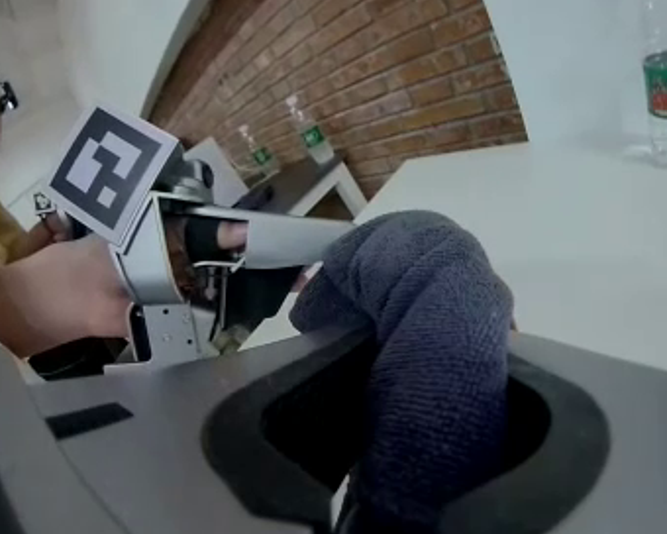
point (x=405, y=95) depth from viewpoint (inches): 24
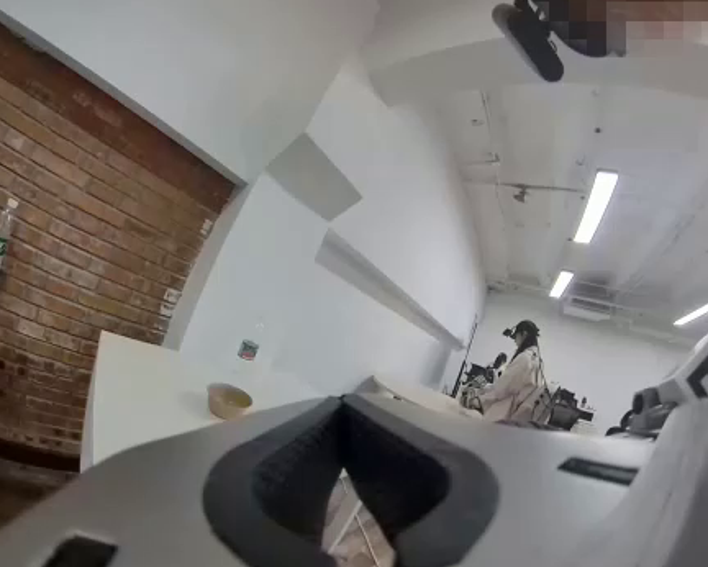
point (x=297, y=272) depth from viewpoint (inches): 41
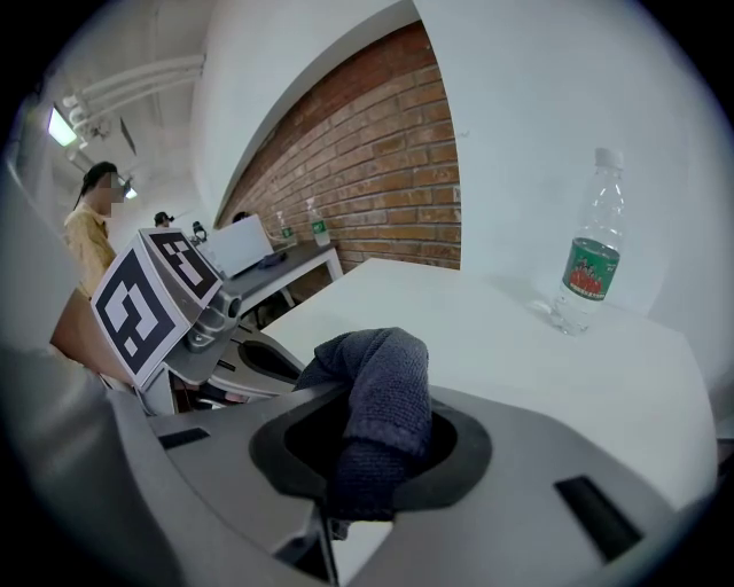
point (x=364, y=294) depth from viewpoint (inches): 14
